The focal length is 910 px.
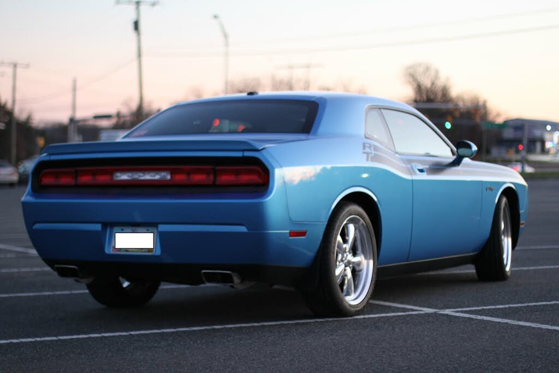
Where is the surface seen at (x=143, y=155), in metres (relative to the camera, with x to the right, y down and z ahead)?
(-0.83, -0.19, 5.51)

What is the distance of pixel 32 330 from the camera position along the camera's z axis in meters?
5.69

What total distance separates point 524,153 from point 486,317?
58.8 meters

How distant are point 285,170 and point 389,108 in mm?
1944

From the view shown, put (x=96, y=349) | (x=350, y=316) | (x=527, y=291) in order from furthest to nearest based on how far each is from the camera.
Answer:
(x=527, y=291), (x=350, y=316), (x=96, y=349)

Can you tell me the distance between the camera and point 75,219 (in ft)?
18.8

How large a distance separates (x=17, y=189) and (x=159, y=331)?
1646 inches

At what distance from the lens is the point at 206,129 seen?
6.59 meters

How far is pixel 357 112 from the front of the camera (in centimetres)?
656

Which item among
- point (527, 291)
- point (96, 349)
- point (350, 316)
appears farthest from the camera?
point (527, 291)

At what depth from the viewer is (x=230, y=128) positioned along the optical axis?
21.3 feet

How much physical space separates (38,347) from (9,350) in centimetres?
16

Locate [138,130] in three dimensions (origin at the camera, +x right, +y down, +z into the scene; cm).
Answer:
(-109, -43, 698)

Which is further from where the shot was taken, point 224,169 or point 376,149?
point 376,149

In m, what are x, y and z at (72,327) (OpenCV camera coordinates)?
(-1.32, 0.90, 5.80)

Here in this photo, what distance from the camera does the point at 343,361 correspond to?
15.0 ft

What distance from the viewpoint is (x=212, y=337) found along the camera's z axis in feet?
17.5

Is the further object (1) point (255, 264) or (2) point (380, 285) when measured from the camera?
(2) point (380, 285)

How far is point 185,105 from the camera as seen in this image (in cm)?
714

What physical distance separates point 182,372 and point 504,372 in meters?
1.53

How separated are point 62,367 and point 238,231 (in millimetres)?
1306

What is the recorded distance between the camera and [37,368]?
449 cm

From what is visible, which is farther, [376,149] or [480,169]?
[480,169]
